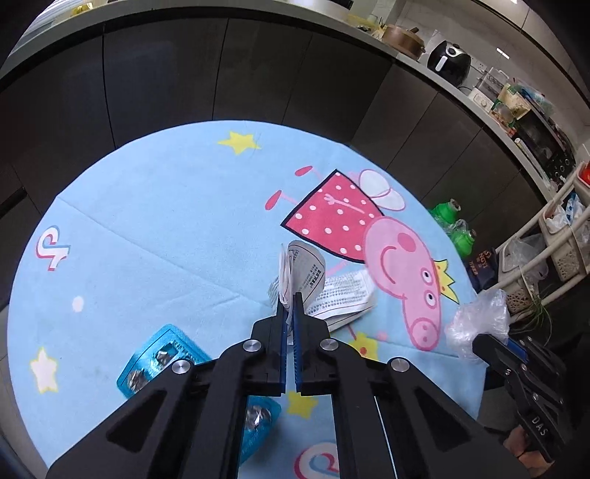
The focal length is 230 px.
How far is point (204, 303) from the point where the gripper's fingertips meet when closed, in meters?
0.066

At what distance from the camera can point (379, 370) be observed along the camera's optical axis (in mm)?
70

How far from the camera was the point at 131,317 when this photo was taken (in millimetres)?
130

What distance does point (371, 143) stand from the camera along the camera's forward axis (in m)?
1.299

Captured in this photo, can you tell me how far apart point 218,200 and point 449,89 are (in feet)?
4.241

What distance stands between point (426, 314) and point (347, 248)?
114mm

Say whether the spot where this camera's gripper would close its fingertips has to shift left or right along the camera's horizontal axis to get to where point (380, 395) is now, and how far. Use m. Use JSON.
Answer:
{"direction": "right", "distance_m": 0.033}

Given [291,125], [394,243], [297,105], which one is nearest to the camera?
[394,243]

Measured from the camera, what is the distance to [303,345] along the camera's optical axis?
8.1 centimetres

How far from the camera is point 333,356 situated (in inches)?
2.84

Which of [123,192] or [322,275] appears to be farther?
[123,192]

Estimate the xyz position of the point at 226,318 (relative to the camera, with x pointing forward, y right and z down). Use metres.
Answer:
(0.152, -0.045, 0.051)

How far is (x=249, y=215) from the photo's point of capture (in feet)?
0.667

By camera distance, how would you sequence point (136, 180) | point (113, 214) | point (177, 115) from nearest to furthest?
point (113, 214), point (136, 180), point (177, 115)

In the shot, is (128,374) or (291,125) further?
(291,125)

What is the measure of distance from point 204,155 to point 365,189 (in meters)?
0.200

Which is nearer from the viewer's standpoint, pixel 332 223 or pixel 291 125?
pixel 332 223

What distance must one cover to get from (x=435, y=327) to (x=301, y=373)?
0.658 ft

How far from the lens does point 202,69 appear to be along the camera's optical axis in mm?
463

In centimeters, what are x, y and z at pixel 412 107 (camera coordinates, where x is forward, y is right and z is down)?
(96.0, 69.4, -79.5)

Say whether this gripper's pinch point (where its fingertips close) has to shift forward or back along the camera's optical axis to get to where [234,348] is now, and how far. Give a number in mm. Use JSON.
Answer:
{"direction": "back", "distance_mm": 54}

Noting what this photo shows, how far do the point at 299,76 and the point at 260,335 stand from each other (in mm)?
927

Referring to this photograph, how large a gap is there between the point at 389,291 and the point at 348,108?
1.212 m

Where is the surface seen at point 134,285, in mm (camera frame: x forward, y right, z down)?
(142, -118, 29)

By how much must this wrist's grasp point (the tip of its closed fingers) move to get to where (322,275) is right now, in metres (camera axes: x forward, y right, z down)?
(0.005, 0.020, -0.018)

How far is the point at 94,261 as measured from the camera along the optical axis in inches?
5.42

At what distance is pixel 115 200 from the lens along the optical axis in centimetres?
17.0
